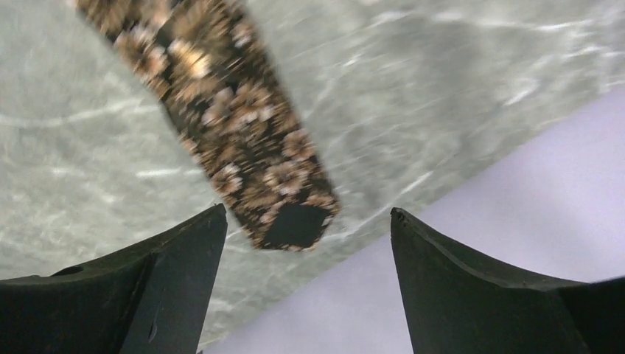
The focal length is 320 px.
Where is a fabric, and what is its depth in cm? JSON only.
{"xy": [187, 43], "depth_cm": 16.5}
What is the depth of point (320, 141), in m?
0.230
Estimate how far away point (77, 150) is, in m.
0.183
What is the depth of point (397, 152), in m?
0.257
